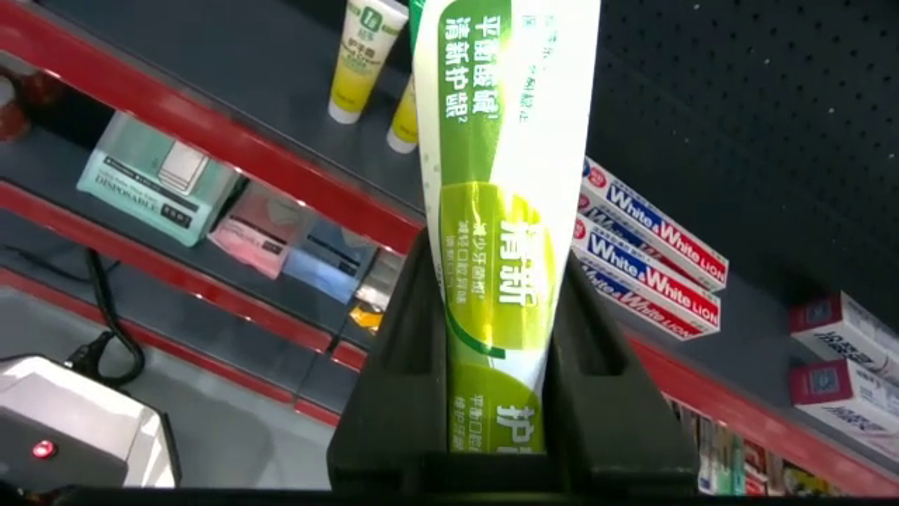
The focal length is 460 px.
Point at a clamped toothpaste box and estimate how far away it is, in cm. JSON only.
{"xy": [628, 276], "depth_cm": 40.6}
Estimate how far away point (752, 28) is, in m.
0.481
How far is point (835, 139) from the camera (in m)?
0.546
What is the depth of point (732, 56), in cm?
50.8
